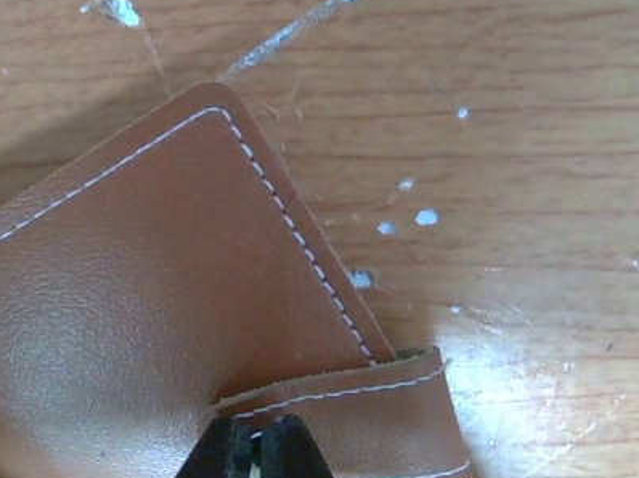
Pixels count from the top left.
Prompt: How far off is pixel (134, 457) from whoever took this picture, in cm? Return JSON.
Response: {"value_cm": 10.3}

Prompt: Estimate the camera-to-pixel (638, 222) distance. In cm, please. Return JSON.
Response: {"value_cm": 10.4}

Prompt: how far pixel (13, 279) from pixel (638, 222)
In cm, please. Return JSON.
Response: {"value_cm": 9.9}

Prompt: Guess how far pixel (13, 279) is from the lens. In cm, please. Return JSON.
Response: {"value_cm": 9.5}

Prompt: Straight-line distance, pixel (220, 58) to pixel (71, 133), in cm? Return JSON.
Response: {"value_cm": 2.8}

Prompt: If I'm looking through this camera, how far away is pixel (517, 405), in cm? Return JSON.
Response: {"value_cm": 11.4}

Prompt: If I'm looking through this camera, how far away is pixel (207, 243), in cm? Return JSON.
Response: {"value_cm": 9.4}

